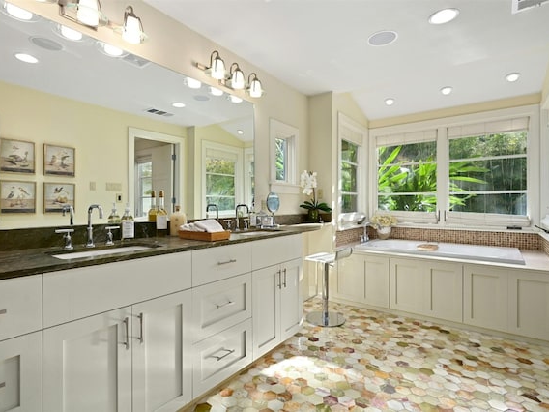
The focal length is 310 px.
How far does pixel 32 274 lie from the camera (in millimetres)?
1150

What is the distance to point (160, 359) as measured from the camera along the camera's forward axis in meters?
1.60

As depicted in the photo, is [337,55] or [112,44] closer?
[112,44]

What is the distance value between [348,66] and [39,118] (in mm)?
2652

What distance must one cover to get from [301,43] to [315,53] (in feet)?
0.81

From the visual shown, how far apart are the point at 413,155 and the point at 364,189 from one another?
797 mm

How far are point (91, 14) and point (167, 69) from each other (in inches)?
23.3

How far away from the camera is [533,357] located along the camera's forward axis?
2.52 m

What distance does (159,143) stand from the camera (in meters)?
2.23

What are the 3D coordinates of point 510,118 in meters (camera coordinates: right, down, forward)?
(2.76, -1.02, 3.71)

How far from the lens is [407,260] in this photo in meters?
3.35

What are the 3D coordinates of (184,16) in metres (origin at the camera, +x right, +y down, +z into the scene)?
(-0.66, -1.38, 2.27)

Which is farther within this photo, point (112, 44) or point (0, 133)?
point (112, 44)

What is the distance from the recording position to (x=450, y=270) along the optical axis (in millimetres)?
3118

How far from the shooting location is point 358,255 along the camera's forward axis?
12.0 feet

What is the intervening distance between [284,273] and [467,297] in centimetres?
186

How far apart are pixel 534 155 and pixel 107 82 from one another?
14.1 feet

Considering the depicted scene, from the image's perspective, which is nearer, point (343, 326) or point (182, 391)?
point (182, 391)

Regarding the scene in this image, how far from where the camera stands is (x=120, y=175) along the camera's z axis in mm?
1995

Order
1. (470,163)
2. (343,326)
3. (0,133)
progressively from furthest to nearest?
1. (470,163)
2. (343,326)
3. (0,133)

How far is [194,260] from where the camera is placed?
1795 millimetres

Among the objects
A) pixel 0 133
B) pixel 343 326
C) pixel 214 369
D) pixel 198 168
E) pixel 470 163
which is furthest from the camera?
pixel 470 163

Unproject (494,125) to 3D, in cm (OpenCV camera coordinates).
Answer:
(266, -98, 383)
